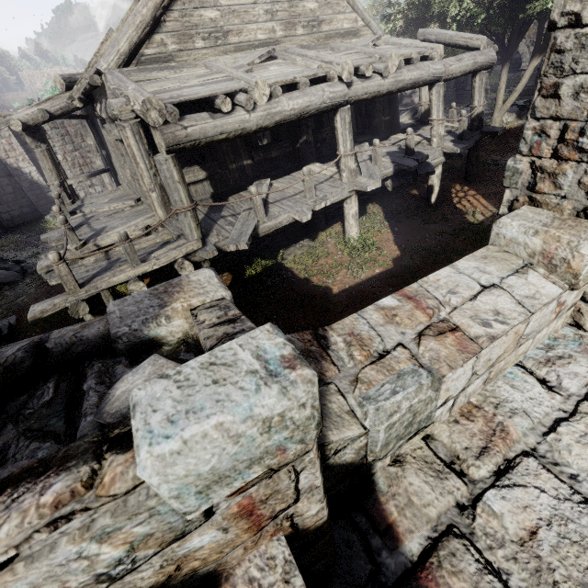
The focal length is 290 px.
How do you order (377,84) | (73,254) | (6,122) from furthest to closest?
(6,122) > (377,84) > (73,254)

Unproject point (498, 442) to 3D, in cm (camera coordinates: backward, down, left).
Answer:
(-250, 126, -174)

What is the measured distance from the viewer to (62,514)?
0.61 m

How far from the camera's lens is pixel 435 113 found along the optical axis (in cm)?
941

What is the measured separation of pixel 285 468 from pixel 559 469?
2603 mm

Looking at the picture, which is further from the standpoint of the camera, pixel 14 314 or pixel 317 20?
pixel 14 314

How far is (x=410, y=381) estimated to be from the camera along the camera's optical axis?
6.84 ft

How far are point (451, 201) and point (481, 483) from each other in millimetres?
10686

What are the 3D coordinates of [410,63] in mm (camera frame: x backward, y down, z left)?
(-8398, -6574, -3320)

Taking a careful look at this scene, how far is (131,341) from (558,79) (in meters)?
3.95

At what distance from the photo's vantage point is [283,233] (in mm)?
10180

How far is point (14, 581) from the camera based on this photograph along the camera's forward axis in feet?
2.01

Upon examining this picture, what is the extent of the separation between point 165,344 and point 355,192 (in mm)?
7729

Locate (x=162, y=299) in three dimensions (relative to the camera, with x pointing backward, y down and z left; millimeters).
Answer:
(-1671, 34, 749)

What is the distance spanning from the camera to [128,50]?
636 centimetres

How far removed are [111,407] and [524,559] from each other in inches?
106

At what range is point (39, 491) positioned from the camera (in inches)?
26.0

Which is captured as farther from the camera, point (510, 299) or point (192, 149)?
point (192, 149)

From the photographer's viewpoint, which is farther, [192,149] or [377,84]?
[377,84]

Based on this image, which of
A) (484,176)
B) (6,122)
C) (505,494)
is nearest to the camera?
(505,494)

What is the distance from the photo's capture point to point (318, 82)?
6.96 m

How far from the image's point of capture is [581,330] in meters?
3.23

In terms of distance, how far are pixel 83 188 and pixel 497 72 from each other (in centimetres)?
4673
